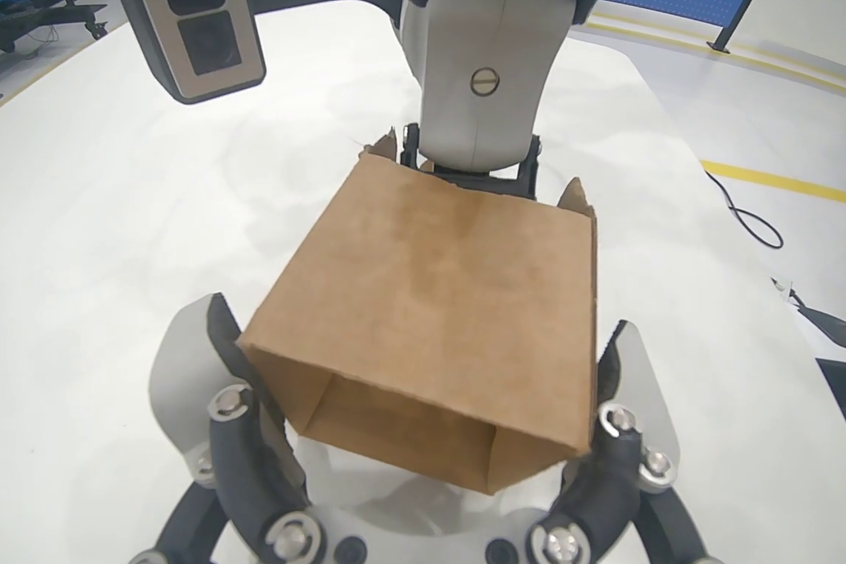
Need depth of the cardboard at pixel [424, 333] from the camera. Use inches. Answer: 3.3 in
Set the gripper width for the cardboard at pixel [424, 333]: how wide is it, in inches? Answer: 3.1 in
